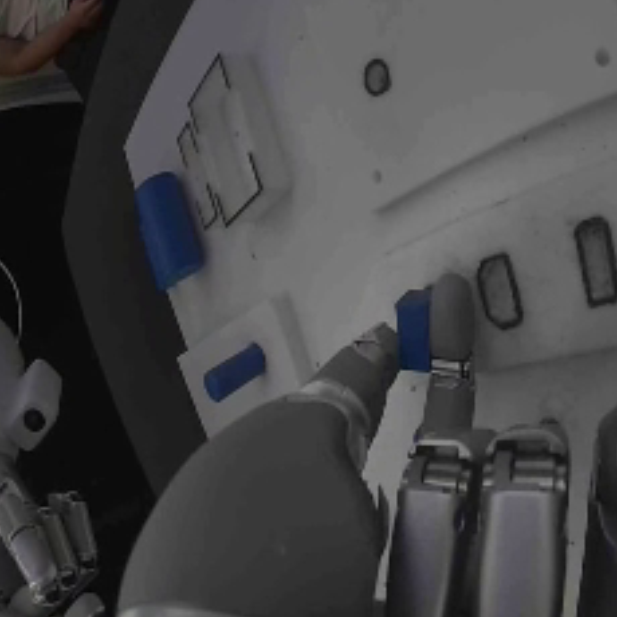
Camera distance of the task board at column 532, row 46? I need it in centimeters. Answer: 9.8 cm
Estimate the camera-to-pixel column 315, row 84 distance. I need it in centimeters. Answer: 17.3 cm
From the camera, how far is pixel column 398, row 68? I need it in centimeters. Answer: 13.4 cm
